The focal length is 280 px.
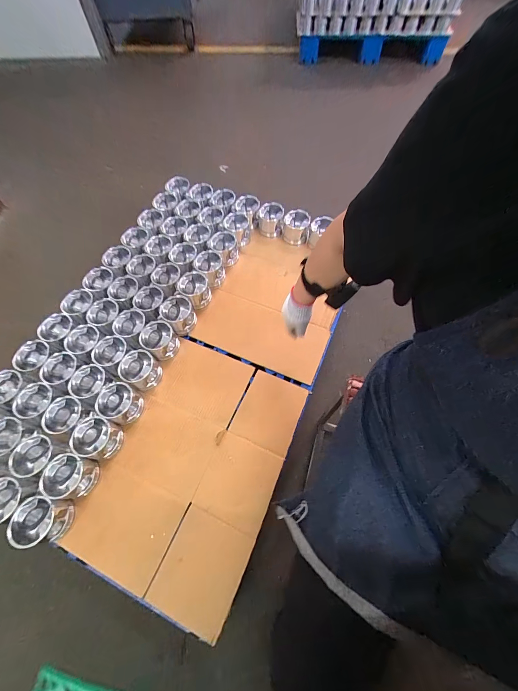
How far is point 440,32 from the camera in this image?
1.83 meters

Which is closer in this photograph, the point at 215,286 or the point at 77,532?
the point at 77,532

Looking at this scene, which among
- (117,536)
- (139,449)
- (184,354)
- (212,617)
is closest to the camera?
(212,617)

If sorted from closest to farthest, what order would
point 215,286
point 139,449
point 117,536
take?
point 117,536 → point 139,449 → point 215,286

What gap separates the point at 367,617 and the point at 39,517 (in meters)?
0.70

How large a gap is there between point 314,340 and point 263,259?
356mm

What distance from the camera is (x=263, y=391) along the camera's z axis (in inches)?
31.63

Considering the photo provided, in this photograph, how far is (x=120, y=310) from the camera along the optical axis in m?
0.87

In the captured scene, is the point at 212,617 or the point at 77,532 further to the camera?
the point at 77,532

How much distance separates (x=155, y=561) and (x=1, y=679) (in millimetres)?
393

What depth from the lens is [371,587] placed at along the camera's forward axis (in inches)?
13.26

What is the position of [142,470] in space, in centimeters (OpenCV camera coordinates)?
(-30.1, 32.2, 73.2)

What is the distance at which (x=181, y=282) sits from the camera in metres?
0.91

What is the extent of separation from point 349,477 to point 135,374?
2.086ft

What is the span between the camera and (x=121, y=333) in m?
0.84

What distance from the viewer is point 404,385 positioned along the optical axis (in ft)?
1.20

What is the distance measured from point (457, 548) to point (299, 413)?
477 millimetres

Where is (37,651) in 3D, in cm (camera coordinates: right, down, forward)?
(-49.7, 68.6, 63.7)

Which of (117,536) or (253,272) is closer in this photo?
(117,536)

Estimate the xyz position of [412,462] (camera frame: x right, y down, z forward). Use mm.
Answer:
(191, 145, 351)

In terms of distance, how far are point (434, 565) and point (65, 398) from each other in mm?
828

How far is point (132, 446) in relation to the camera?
0.76m

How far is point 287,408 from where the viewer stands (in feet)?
2.59
